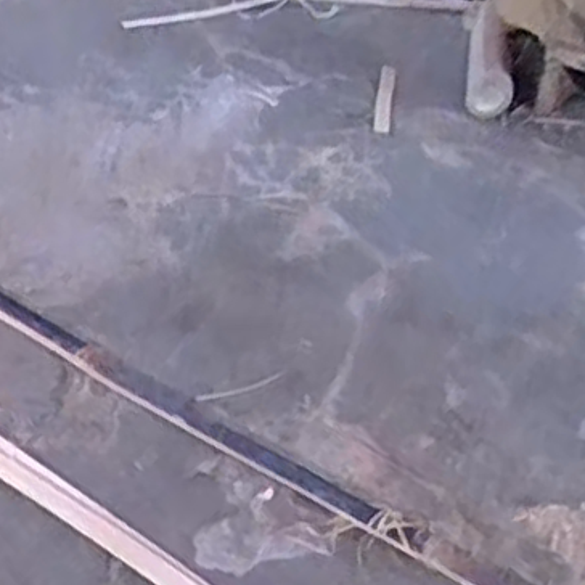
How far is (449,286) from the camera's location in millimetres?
1122

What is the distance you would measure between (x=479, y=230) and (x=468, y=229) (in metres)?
0.01

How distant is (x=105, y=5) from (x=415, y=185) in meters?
0.72

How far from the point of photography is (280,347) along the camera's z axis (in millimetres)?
999

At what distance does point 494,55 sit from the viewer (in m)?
1.49

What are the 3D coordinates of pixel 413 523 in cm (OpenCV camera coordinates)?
(10.5, 20.1, 83.4)

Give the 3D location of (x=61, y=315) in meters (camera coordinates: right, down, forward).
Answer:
(-0.249, 0.025, 1.016)

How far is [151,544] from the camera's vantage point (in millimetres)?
787

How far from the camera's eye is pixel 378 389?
38.19 inches

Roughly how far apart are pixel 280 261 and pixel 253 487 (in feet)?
1.22

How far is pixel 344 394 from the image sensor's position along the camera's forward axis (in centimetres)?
95.4

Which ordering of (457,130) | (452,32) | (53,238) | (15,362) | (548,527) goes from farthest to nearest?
(452,32), (457,130), (53,238), (15,362), (548,527)

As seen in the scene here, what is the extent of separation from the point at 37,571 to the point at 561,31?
1.07 meters

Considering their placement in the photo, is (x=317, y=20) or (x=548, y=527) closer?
(x=548, y=527)

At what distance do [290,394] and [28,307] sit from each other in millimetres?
302

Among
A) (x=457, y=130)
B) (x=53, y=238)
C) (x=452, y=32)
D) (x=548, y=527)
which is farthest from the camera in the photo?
(x=452, y=32)

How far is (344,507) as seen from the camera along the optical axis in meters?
0.84

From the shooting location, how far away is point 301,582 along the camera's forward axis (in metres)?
0.77

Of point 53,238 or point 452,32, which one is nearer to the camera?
point 53,238

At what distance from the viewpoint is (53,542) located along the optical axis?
2.528 ft

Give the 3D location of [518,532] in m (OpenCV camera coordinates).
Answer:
(0.197, 0.210, 0.844)

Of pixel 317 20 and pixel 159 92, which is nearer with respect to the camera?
pixel 159 92
